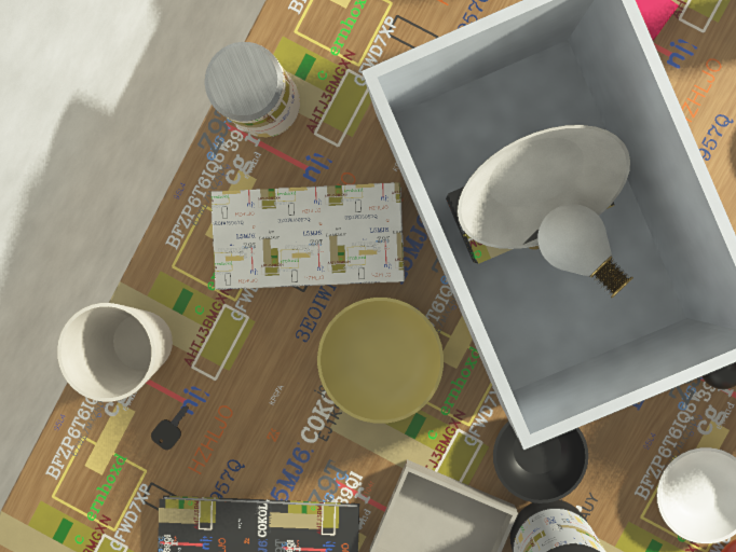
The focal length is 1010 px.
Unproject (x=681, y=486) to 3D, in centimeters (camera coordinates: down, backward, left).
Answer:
(19.8, -93.9, -29.4)

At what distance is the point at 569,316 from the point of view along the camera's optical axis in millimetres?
943

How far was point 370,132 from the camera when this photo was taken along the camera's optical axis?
953 millimetres

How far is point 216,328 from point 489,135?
0.317 m

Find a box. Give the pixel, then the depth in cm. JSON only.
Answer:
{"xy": [308, 236], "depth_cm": 92.4}

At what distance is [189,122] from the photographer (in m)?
1.354

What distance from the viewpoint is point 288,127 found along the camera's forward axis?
95.1cm

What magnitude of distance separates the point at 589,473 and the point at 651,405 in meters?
0.086

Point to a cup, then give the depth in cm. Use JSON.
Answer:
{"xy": [112, 349], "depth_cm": 96.3}

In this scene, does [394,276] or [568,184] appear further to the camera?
[394,276]

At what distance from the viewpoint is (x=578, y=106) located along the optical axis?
939mm

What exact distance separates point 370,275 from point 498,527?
0.884 ft

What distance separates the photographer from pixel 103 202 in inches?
46.65

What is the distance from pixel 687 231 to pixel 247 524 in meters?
0.482

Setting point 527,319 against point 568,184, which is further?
point 527,319

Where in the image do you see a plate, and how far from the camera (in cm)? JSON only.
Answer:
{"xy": [542, 182], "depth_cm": 83.7}

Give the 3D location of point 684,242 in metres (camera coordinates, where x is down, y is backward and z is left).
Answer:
(-0.028, -0.831, -0.262)

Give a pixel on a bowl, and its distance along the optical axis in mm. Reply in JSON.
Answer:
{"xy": [541, 465], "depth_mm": 946}

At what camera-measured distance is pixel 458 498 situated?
952mm

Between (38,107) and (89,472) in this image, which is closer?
(38,107)

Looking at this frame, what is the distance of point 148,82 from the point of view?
3.693 ft
